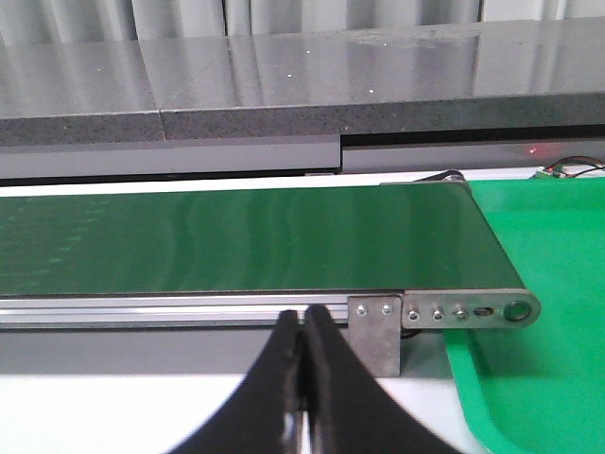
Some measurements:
If you measured straight from the point at (160,39) to the green conveyor belt at (236,236) with a ruler, what would you get? Answer: They're about 89.6cm apart.
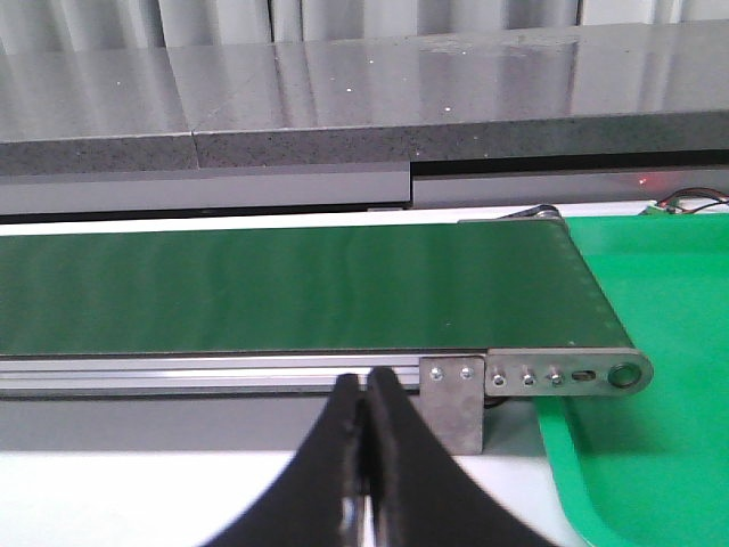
If you measured straight from the point at (293,214) to the green belt at (285,285) with a ruler, what would you get? Answer: They're about 28.1cm apart.
